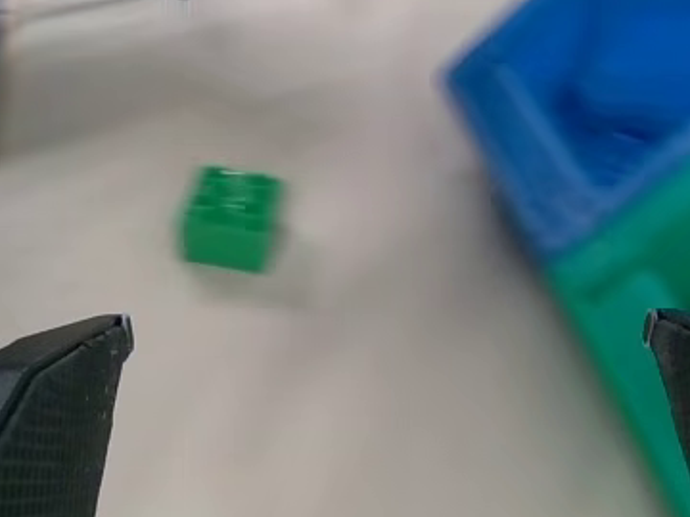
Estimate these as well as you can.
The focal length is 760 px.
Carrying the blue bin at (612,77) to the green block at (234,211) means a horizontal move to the left in the frame.
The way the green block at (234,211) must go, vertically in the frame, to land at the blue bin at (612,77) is up.
